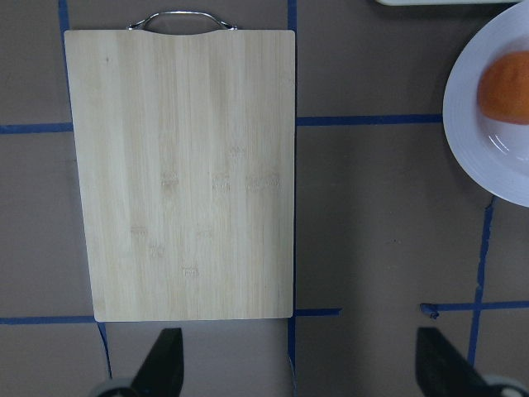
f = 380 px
From the tips of the fingers, how far forward along the approach axis is the plate at [489, 148]?
Answer:
29.5 centimeters
Which way, and how far, should the hand shift sideways to be centered on the plate at [489, 148]?
Answer:
24.3 centimeters right
